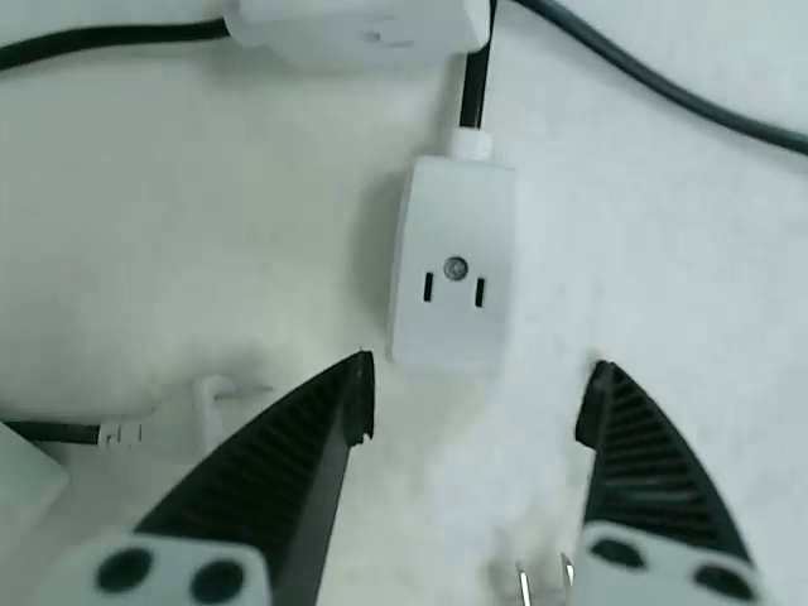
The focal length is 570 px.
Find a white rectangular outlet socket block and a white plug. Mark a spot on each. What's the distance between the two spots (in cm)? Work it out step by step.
White rectangular outlet socket block: at (316, 34), depth ~ 12.3 cm
White plug: at (452, 265), depth ~ 13.5 cm
Difference in the image plane ~ 5.7 cm
Depth difference = 13.5 - 12.3 = 1.2 cm
Total distance = sqrt(difference in the image plane**2 + depth difference**2) = sqrt(5.7**2 + 1.2**2) = 5.8 cm
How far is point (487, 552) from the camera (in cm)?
17.0
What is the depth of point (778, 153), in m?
0.145
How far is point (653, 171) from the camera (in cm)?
14.7
